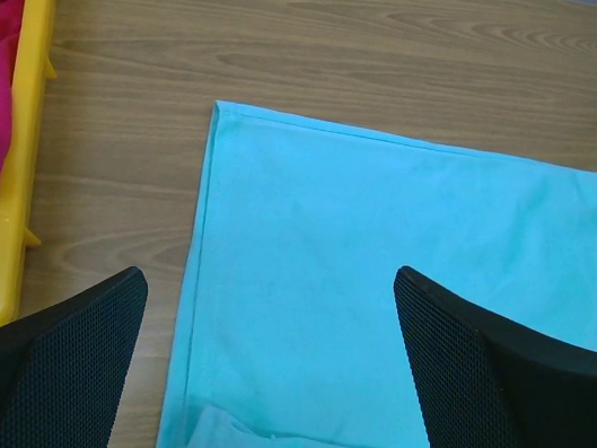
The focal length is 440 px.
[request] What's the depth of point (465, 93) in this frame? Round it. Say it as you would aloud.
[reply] forty-one centimetres
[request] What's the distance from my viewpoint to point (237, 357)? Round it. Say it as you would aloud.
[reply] twenty-eight centimetres
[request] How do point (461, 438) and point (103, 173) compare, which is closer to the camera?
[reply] point (461, 438)
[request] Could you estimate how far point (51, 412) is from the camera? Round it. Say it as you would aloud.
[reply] nine centimetres
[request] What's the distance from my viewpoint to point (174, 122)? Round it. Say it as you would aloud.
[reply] thirty-three centimetres
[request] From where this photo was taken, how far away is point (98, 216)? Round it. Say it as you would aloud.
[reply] twenty-nine centimetres
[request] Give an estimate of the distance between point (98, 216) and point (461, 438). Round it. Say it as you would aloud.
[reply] twenty-seven centimetres
